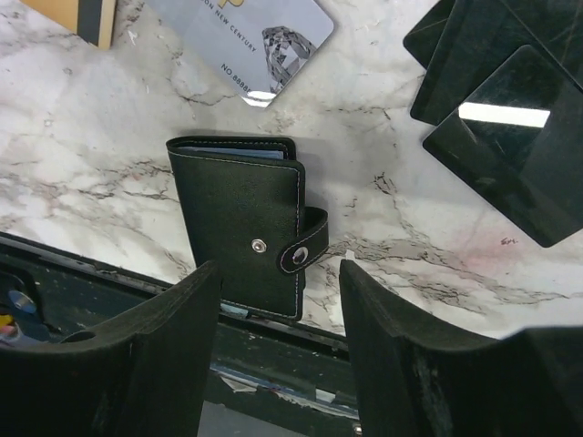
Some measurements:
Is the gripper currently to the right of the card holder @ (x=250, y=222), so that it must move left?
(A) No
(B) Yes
B
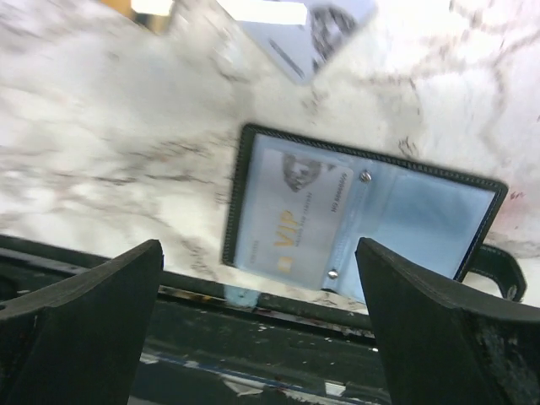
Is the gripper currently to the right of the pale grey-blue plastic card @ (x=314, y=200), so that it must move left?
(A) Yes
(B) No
B
